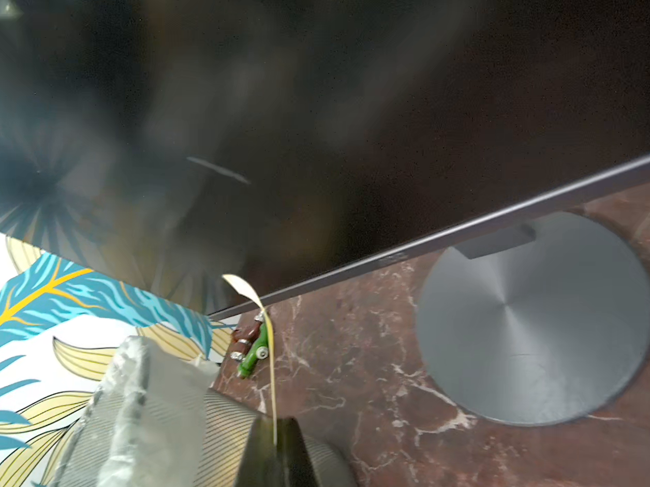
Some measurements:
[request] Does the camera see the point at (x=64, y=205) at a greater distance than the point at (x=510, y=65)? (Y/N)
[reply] Y.
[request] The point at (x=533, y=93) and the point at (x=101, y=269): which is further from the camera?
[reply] point at (x=101, y=269)
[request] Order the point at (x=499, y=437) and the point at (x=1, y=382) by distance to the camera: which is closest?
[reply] point at (x=499, y=437)
